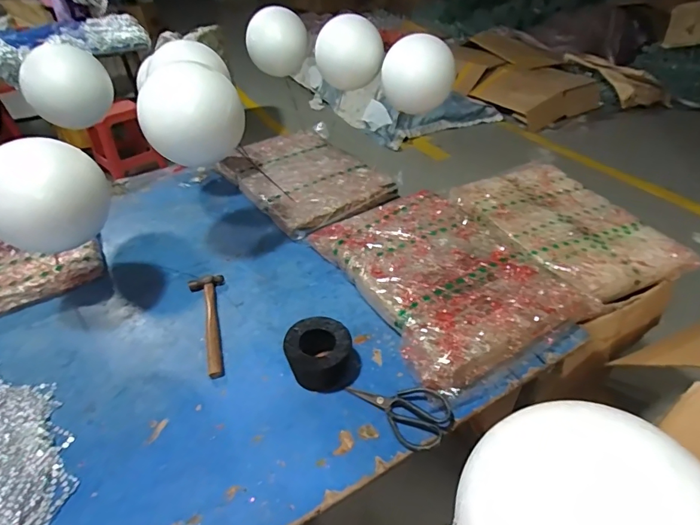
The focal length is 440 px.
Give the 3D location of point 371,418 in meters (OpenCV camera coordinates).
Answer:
(0.037, 0.263, 0.737)

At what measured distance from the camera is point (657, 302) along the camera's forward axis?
104.9 centimetres

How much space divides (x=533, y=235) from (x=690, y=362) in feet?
1.382

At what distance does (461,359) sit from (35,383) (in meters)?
0.799

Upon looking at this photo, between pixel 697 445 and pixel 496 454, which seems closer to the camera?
pixel 496 454

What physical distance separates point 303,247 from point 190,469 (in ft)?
1.943

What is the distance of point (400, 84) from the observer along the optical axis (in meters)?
1.242

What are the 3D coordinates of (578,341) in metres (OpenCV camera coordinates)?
(0.451, 0.156, 0.864)

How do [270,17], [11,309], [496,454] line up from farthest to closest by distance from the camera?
[270,17]
[11,309]
[496,454]

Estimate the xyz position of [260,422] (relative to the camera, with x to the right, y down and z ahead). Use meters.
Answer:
(-0.153, 0.273, 0.747)

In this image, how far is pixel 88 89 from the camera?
1.195m

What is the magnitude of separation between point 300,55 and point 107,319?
116.5 cm

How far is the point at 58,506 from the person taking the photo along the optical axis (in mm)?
650

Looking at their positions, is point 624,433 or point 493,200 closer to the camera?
point 624,433

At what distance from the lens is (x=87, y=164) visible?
0.868 meters

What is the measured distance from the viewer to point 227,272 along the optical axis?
1.057 m

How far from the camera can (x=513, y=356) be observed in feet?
2.592

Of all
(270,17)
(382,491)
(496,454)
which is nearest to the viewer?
(496,454)

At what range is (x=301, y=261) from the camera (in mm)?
1093

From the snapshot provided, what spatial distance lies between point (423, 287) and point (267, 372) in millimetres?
353

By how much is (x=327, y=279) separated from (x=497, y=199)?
573 millimetres

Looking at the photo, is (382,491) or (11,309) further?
(382,491)

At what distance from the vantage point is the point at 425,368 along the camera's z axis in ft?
2.524
